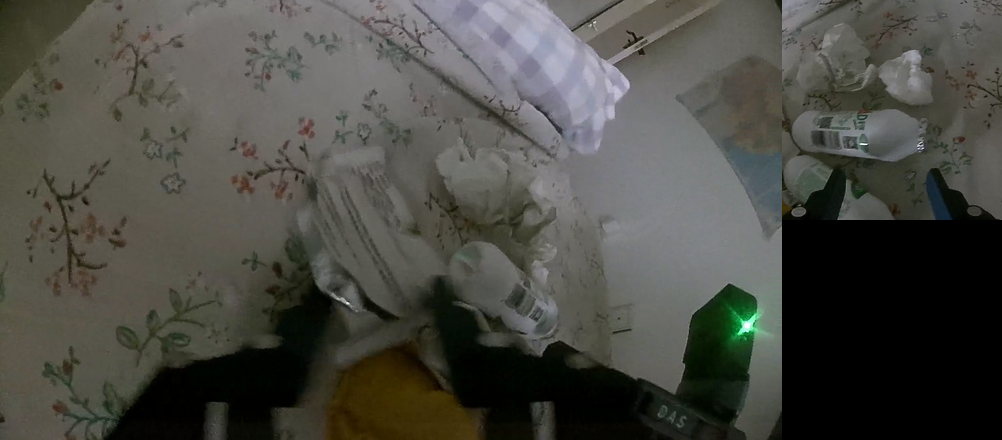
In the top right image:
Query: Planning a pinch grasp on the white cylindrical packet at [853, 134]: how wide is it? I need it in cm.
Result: around 3.2 cm
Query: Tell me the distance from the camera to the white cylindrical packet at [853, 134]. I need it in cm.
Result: around 13.6 cm
